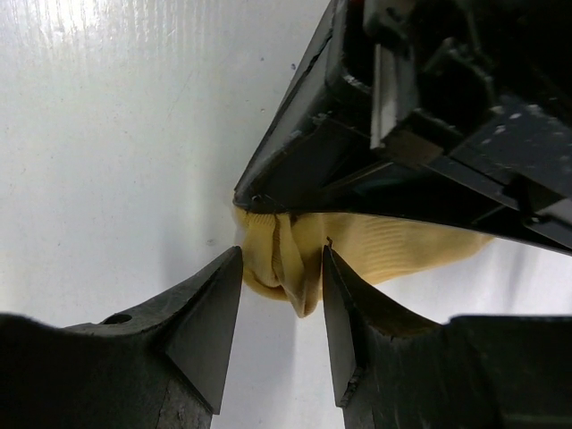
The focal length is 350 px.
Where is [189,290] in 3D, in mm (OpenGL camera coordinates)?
(-28, -22, -97)

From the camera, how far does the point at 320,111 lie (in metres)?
0.075

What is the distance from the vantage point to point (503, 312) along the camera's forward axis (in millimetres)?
224

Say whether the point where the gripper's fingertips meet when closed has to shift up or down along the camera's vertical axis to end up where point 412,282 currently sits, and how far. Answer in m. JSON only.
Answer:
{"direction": "down", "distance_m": 0.021}

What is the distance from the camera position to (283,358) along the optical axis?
0.602 ft

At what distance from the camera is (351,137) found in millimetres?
87

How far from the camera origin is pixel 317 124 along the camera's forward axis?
7.9 cm

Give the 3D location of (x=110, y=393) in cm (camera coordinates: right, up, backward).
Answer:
(-2.7, -2.7, -5.2)

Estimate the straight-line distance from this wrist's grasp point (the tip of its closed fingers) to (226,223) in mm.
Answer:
28

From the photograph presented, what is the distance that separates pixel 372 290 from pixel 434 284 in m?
0.120

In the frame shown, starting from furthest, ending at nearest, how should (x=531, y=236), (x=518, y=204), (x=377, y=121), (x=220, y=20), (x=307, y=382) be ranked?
(x=307, y=382) > (x=220, y=20) > (x=531, y=236) > (x=518, y=204) > (x=377, y=121)

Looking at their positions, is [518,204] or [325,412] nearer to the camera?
[518,204]

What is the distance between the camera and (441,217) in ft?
0.357

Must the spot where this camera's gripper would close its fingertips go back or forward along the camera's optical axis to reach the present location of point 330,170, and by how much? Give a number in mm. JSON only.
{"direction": "back", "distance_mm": 44}

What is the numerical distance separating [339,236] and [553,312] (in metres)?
0.188

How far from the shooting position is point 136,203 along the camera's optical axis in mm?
141

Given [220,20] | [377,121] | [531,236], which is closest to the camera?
[377,121]

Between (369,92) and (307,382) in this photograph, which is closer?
(369,92)

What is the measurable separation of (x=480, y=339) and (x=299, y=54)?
13.6 centimetres

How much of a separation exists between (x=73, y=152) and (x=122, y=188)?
2.1cm

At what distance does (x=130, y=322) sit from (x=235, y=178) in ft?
0.285

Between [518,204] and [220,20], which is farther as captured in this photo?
[220,20]

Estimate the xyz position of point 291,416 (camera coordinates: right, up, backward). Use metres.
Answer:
(-0.001, -0.114, -0.196)

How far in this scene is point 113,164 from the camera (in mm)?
135

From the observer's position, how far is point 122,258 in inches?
5.74

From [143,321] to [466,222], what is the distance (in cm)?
9.2

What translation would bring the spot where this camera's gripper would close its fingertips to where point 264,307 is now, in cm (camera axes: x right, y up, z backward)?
(-0.8, -2.8, -2.3)
